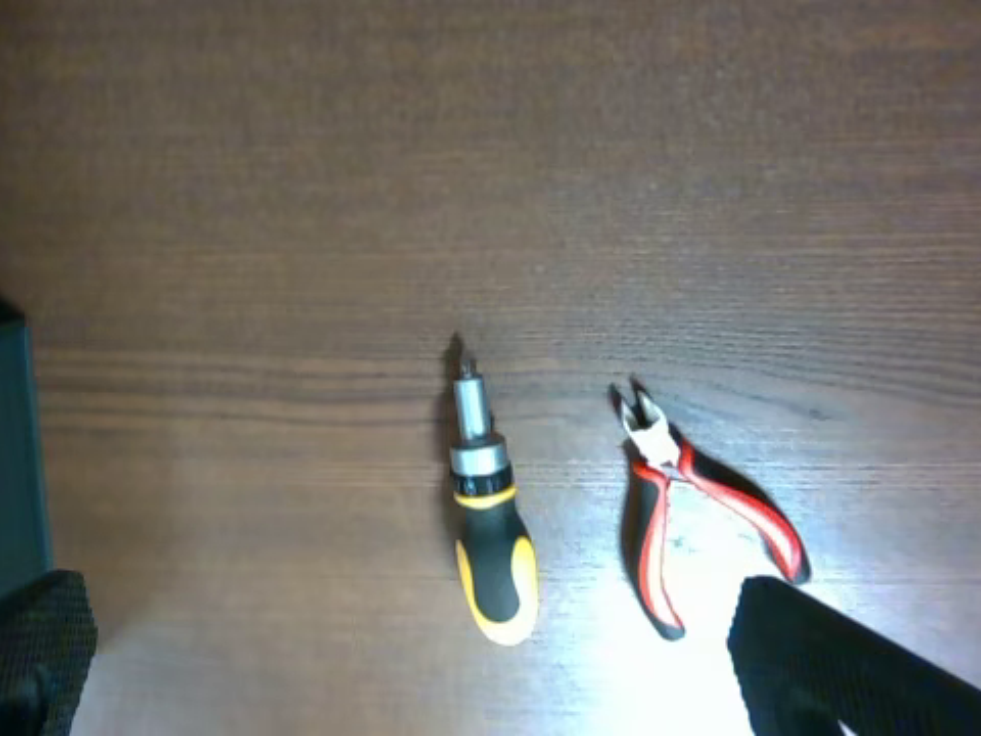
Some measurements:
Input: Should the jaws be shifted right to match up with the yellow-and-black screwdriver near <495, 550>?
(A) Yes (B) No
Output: (A)
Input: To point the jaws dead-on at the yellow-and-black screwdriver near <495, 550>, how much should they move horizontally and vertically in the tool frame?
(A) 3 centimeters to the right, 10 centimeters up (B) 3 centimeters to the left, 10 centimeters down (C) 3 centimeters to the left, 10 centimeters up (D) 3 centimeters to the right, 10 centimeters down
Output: (D)
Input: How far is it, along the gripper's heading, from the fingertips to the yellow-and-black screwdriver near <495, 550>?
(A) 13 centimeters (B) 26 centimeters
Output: (A)
